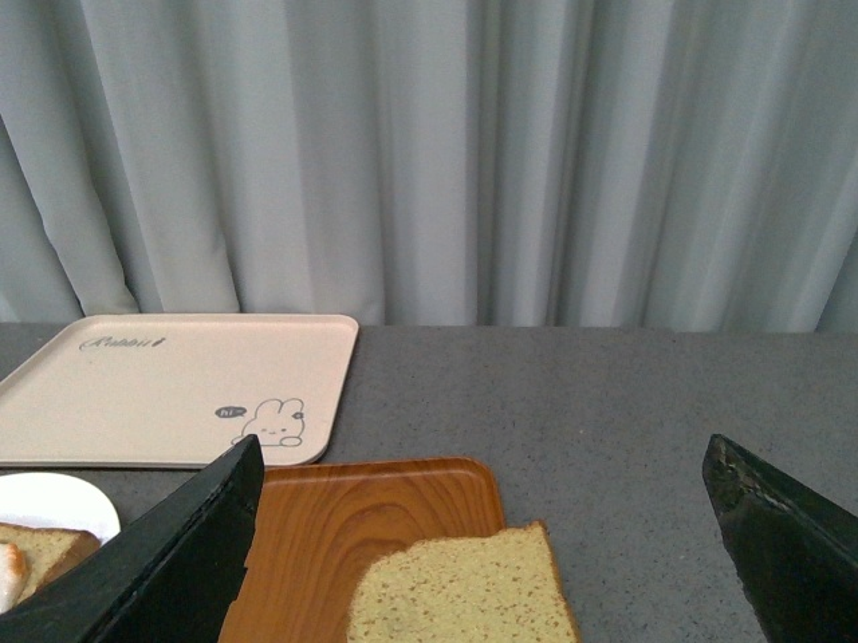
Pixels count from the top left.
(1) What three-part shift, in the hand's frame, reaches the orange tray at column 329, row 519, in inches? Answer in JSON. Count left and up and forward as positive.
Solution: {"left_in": 3.6, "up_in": -11.1, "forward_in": 8.7}
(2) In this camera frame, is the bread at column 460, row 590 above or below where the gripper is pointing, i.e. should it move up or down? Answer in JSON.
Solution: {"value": "down"}
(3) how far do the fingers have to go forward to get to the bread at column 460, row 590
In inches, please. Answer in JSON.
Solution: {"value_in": 5.6}
